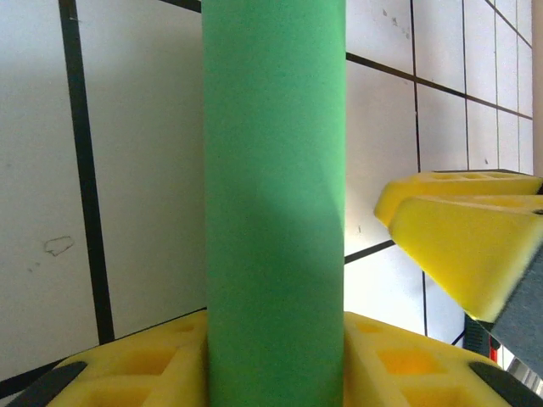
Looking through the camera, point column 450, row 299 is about 262 mm away.
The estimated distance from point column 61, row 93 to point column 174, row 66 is 34 mm.
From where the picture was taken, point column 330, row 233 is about 72 mm away.
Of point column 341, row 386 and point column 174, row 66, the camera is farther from point column 174, row 66.
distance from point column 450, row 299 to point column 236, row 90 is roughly 264 mm
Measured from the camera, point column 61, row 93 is 82 mm away.
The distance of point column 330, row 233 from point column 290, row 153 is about 19 mm.
